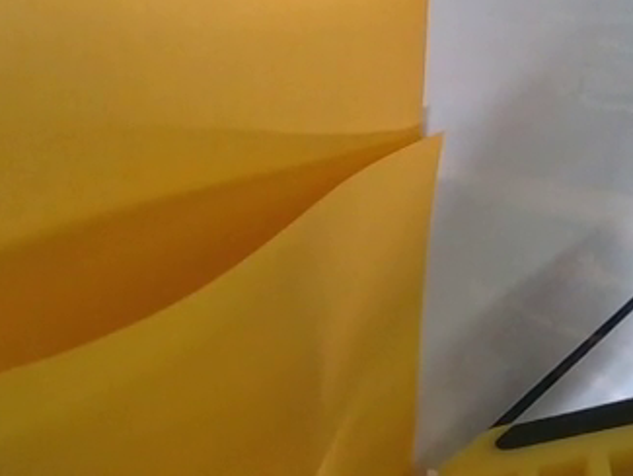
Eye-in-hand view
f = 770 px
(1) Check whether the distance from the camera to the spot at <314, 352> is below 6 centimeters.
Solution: No
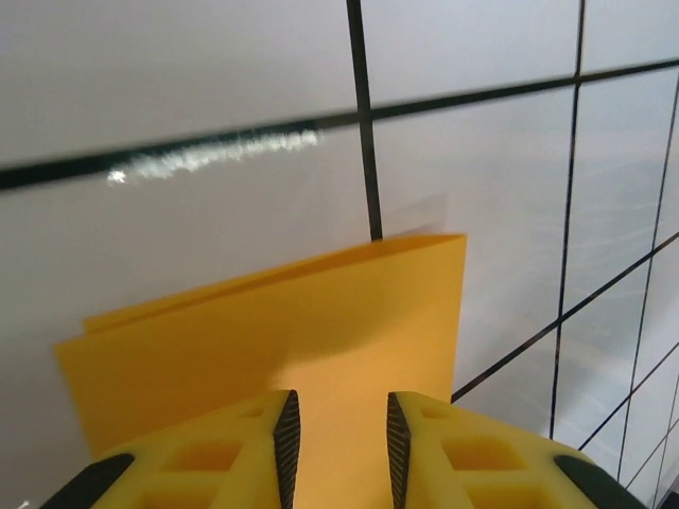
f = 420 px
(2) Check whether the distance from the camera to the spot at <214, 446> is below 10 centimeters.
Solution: Yes
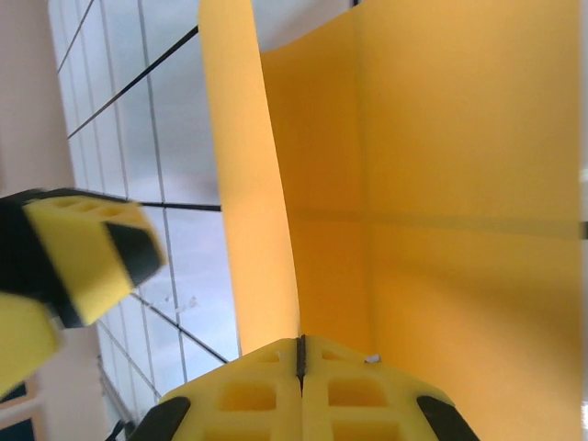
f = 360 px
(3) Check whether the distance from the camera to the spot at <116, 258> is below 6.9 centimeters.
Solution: No
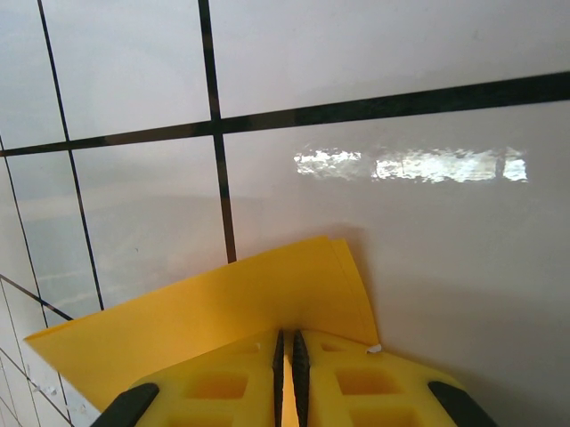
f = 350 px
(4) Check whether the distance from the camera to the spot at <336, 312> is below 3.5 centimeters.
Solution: No
